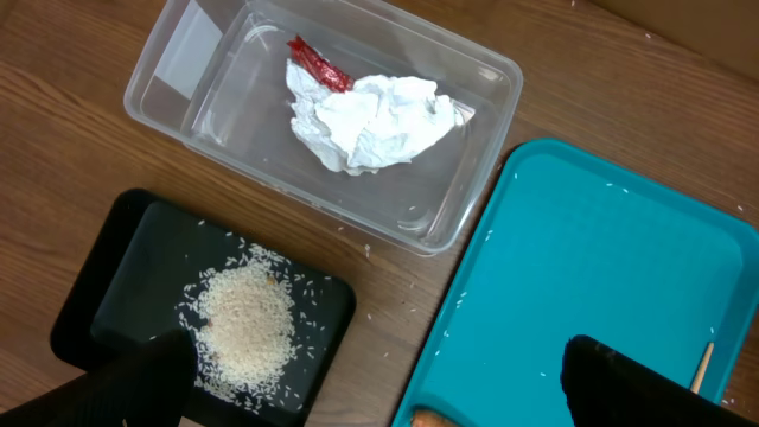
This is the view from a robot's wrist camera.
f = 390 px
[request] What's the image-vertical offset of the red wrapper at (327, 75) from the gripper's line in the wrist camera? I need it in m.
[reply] 0.027 m up
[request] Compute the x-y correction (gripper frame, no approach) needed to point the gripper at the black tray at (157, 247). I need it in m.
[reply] 0.247 m left and 0.147 m down
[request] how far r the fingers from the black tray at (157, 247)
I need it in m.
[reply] 0.410 m
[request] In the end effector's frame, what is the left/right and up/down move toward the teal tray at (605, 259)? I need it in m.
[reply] 0.248 m right and 0.158 m down
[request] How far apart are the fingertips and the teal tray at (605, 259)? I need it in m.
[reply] 0.412 m
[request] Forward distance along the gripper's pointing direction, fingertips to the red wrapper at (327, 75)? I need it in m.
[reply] 0.344 m
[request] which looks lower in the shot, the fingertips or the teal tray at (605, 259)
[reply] the fingertips
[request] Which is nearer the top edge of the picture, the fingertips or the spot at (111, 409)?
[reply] the fingertips
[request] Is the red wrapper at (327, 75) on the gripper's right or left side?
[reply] left
